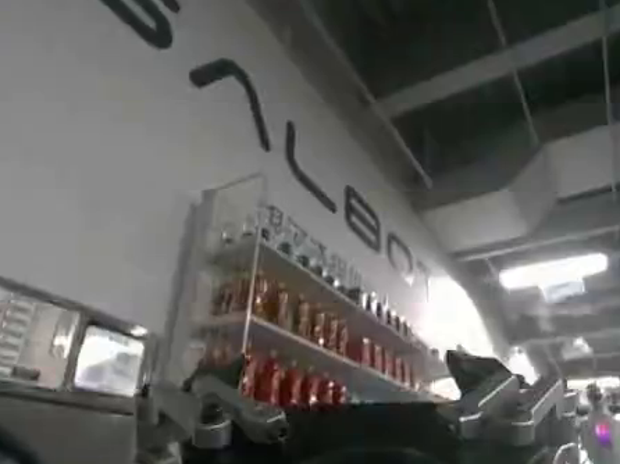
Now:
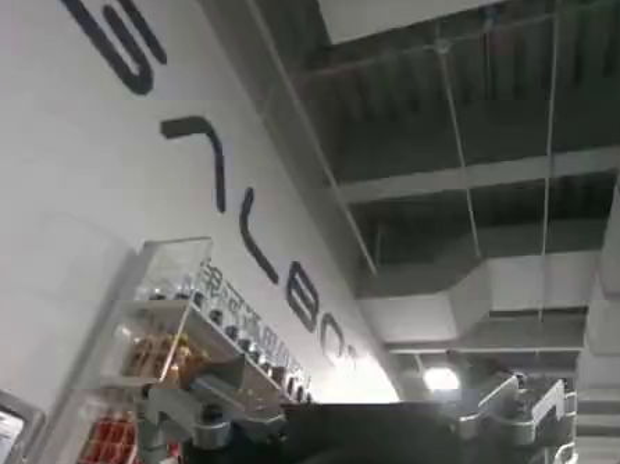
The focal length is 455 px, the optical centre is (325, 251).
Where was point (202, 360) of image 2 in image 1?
[279, 291]
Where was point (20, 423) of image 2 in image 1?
[141, 344]
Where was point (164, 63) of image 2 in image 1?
[178, 10]
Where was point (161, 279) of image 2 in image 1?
[226, 223]
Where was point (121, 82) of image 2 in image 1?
[142, 40]
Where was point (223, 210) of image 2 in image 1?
[267, 148]
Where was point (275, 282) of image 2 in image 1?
[333, 210]
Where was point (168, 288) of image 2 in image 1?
[234, 230]
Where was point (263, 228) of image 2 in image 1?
[311, 159]
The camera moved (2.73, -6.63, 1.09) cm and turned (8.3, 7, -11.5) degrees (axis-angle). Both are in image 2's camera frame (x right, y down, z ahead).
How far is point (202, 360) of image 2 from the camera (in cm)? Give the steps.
Same point in image 1: (279, 291)
Lens distortion: small
Without the rotation = (279, 291) rotated by (-8.3, -7, 11.5) degrees = (206, 344)
Parallax in y = 344 - 360 = -16 px
Pixels from centre = 344 - 251 = 93 px
Depth = (focal length × move down - pixels from centre × move ahead) / parallax = (455 × (-6.63) - 93 × 1.09) / (-16) = (-3016.65 - 101.37) / (-16) = -3118.02 / (-16) = 194.9 cm
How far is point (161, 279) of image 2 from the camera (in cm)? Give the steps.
Same point in image 1: (226, 223)
Lens distortion: small
Without the rotation = (226, 223) rotated by (-8.3, -7, 11.5) degrees = (168, 263)
Parallax in y = 263 - 279 = -16 px
Pixels from centre = 263 - 251 = 12 px
Depth = (focal length × move down - pixels from centre × move ahead) / parallax = (455 × (-6.63) - 12 × 1.09) / (-16) = (-3016.65 - 13.08) / (-16) = -3029.73 / (-16) = 189.4 cm
